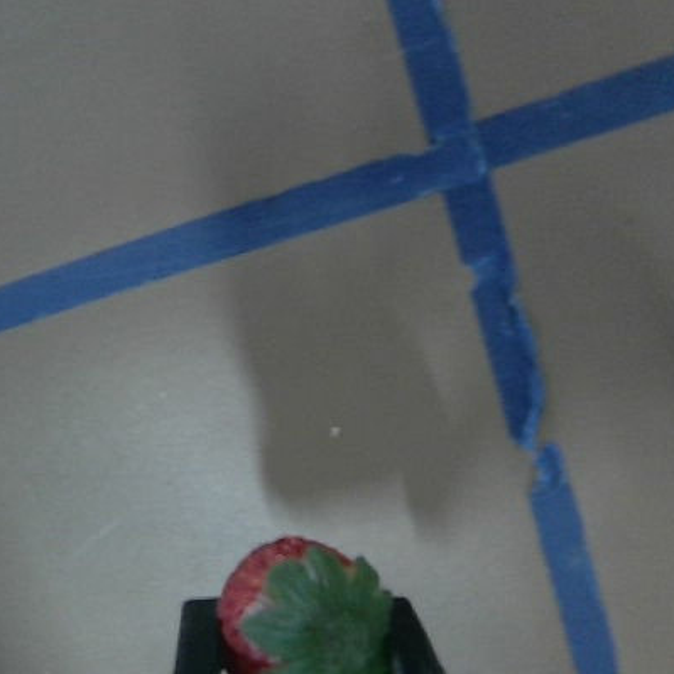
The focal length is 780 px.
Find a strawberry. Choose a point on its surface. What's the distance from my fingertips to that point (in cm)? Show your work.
Where the fingertips would meet: pixel (296, 648), depth ≈ 16.0 cm
Strawberry: pixel (304, 608), depth ≈ 13.3 cm
Ahead = object depth - fingertip depth = 13.3 - 16.0 = -2.7 cm
Right of the fingertips ≈ -0.1 cm
Down from the fingertips ≈ -1.7 cm
Distance = √(ahead² + right² + down²) = √((-2.7)² + (-0.1)² + (-1.7)²) = 3.2 cm
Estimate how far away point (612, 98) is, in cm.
14.8
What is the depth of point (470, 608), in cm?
18.0
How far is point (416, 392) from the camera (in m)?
0.169
